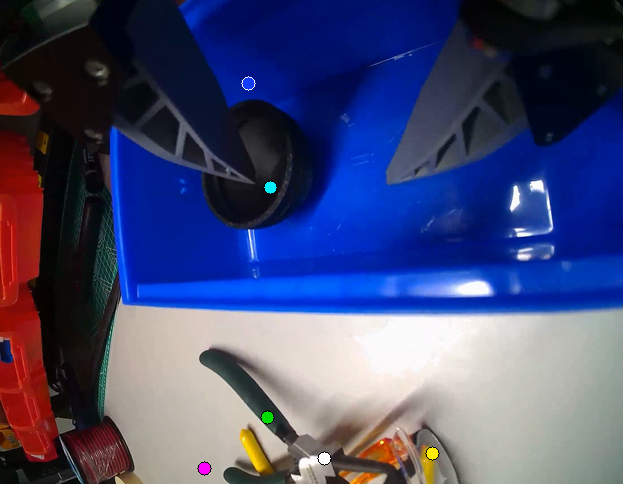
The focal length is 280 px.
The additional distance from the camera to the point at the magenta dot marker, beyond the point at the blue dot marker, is 7.5 cm.
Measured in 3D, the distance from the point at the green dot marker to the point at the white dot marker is 4.2 cm.
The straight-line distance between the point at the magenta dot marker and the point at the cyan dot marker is 26.8 cm.
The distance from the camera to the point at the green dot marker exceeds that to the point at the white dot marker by 3.0 cm.
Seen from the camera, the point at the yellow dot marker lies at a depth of 10.8 cm.
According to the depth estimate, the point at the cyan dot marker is 14.3 cm from the camera.
